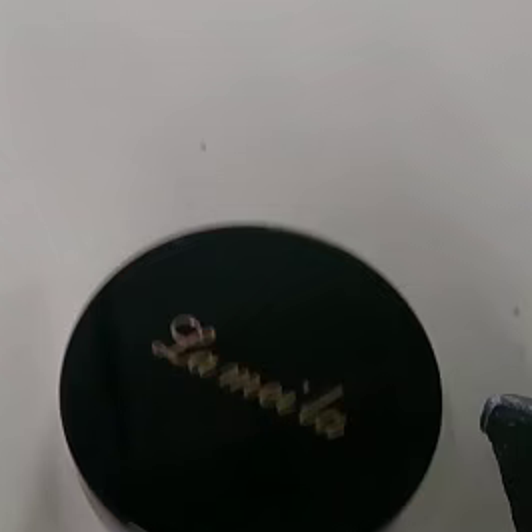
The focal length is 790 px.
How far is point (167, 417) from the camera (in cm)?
9.6
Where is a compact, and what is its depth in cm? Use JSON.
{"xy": [253, 381], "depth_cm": 9.7}
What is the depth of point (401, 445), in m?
0.093
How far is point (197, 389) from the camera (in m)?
0.097
